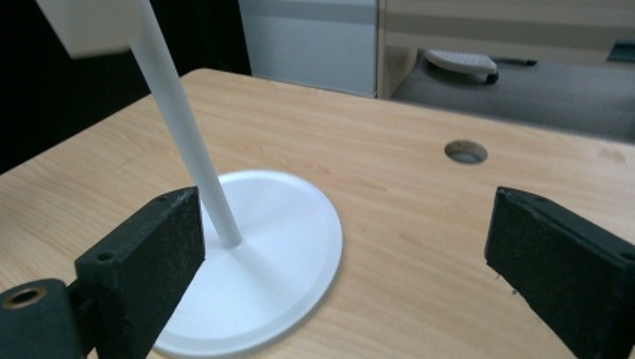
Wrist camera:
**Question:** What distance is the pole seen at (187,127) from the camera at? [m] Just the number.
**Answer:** 0.220

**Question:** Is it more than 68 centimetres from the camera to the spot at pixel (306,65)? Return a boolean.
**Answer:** True

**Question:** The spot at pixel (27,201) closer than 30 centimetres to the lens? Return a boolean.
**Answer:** False

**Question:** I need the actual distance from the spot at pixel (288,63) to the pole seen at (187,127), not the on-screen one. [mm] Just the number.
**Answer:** 1623

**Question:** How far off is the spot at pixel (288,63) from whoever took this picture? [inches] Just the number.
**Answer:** 68.2

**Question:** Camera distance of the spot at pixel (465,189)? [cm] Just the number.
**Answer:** 35.1

